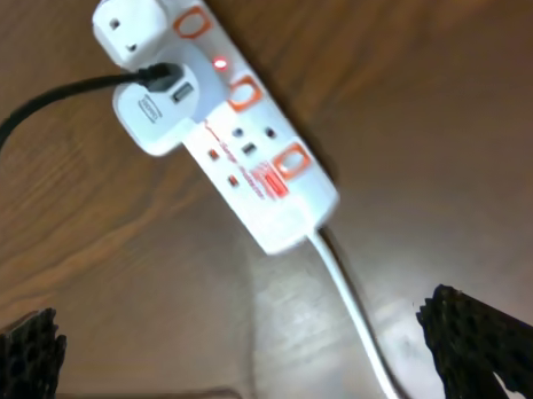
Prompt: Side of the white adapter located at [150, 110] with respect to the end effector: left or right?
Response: Left, judging by the image.

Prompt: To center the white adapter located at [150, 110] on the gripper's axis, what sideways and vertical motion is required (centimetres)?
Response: You'd move 4.6 cm left and 2.5 cm up.

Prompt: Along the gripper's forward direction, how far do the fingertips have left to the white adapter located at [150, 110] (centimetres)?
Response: 14.6 cm or so.

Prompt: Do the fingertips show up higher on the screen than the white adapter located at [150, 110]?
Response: No.

